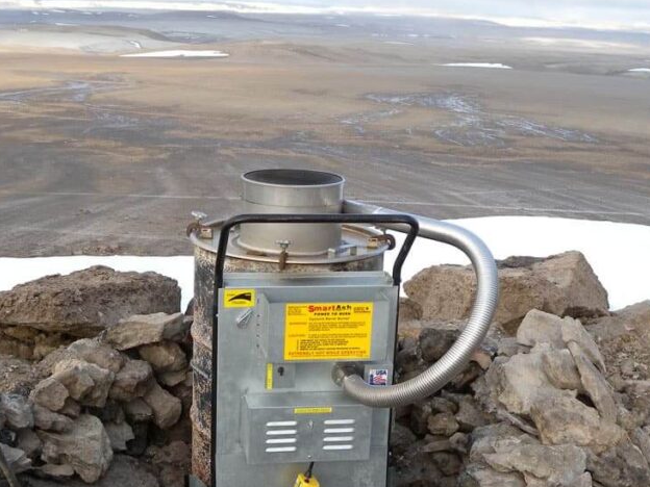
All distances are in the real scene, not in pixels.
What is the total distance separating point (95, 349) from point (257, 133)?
67.9 ft

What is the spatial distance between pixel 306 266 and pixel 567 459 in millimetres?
1474

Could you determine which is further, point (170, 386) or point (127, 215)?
point (127, 215)

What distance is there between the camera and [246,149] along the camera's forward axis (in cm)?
2267

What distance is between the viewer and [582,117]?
1321 inches

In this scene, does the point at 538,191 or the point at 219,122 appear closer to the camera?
the point at 538,191

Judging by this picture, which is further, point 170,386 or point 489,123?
point 489,123

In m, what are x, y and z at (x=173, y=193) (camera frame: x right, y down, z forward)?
(-2.92, -0.97, 17.38)

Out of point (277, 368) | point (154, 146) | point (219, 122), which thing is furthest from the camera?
point (219, 122)

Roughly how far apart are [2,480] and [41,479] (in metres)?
0.30

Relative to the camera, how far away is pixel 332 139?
2528 cm

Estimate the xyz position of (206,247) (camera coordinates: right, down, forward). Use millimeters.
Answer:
(-549, 17, 4189)

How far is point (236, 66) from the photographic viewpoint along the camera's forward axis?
48194 mm

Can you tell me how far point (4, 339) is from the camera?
648 centimetres

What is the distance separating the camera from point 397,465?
16.7ft

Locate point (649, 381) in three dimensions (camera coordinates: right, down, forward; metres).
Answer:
(1.97, 0.84, 5.51)

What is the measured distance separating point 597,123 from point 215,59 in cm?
2664

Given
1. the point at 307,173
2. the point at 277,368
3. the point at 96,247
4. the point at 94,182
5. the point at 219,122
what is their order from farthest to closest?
the point at 219,122 → the point at 94,182 → the point at 96,247 → the point at 307,173 → the point at 277,368

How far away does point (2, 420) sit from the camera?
430 centimetres

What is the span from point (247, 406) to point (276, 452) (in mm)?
250

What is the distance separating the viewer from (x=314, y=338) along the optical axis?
388 centimetres

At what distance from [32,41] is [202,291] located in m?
64.1

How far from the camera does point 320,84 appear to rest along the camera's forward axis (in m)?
39.9
